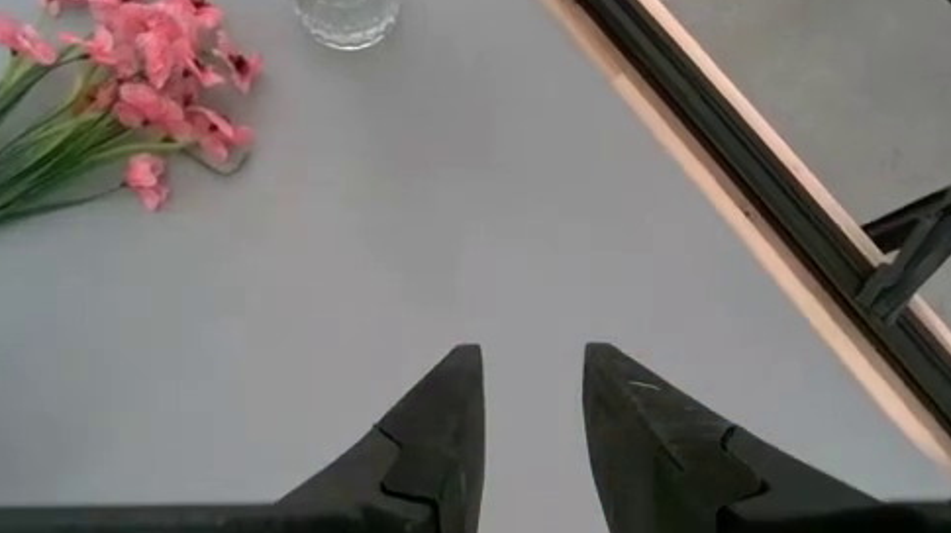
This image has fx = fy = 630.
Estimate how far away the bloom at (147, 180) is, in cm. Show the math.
Real size ≈ 2.9 cm
Endpoints: (147, 153), (147, 208)
Size in pixels = 208 − 153 = 55 px
Distance = focal length × real size ÷ size in pixels = 630 × 2.9 ÷ 55 = 33.2 cm
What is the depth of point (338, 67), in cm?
37.4
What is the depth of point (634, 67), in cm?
38.9
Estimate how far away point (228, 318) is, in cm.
32.6
